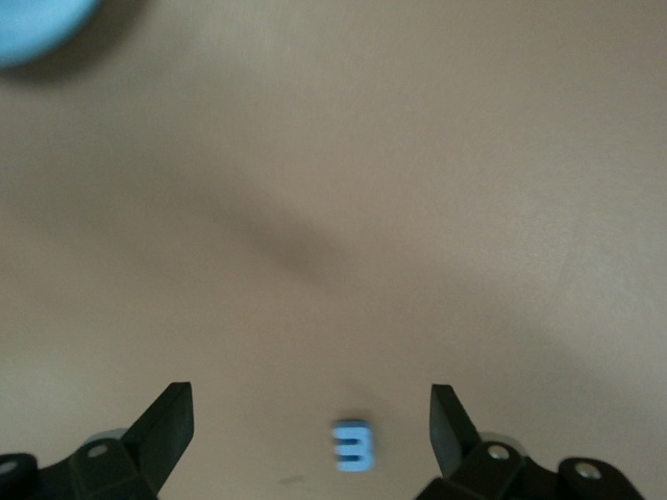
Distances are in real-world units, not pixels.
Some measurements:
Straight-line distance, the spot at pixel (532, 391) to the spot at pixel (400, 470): 10.9 centimeters.
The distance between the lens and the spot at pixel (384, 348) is 27.1 centimeters.
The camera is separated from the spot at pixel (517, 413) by 27.3 centimeters.
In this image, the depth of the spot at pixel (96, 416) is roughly 30.4 centimeters.
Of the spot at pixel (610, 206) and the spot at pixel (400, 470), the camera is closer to the spot at pixel (610, 206).
